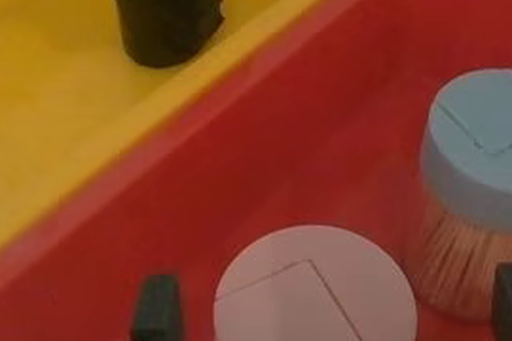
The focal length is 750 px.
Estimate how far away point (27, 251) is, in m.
0.206
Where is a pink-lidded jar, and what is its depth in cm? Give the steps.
Pixel: (313, 330)
Edge pixels: (214, 340), (417, 324)
Size in pixels = √((417 − 214)² + (340 − 324)²) = 204 px
Actual size ≈ 4.8 cm
Depth = focal length × actual size / size in pixels = 750 × 4.8 / 204 = 17.6 cm
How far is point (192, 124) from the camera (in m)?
0.240
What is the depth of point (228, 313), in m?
0.180
